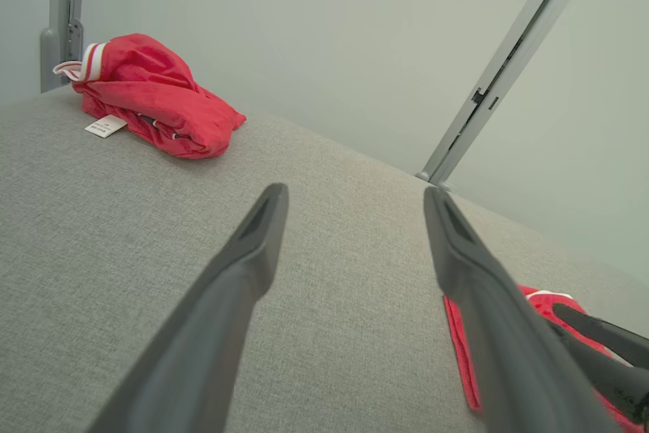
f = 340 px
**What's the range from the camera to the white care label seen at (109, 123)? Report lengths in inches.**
Around 13.7 inches.

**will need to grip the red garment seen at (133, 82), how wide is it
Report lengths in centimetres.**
roughly 9.4 centimetres

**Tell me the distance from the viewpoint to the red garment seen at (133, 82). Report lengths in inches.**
I'd say 13.2 inches.

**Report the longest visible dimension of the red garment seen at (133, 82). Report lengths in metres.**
My estimate is 0.166 metres.

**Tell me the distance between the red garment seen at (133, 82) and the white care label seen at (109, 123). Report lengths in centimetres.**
I get 5.3 centimetres.

